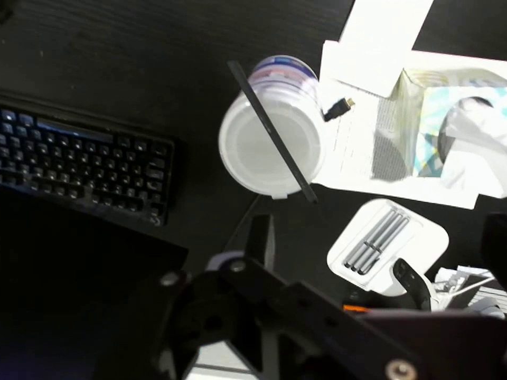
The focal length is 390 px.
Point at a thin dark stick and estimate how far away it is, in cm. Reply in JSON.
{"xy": [235, 69], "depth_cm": 33.4}
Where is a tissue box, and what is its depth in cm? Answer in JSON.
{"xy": [430, 90], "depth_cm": 43.1}
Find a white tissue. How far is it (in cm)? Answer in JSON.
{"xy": [491, 138], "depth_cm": 38.2}
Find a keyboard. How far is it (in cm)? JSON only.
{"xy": [76, 159], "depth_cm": 56.3}
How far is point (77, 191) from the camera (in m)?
0.58
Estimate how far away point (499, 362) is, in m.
0.08
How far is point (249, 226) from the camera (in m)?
0.67
